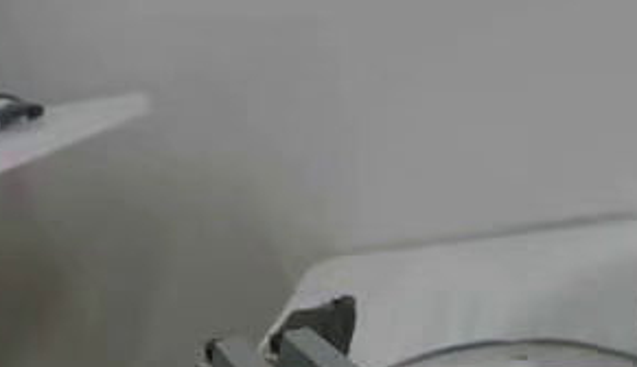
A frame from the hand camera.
### Find the depth of the spot at pixel 594,7. Give it in metres. No need to be exact.
0.62 metres.

### Find the depth of the spot at pixel 627,186. Give it in metres. No need to be exact.
0.66 metres.

### Find the depth of the spot at pixel 125,241. Give it in metres. No need to be exact.
0.83 metres.

### Find the depth of the spot at pixel 611,81. Give it in metres. No need to be exact.
0.64 metres.

### Find the depth of the spot at pixel 55,269. Give it in metres. No need to be exact.
0.86 metres.

### Find the depth of the spot at pixel 290,3. Give it in metres. No need to be exact.
0.70 metres.

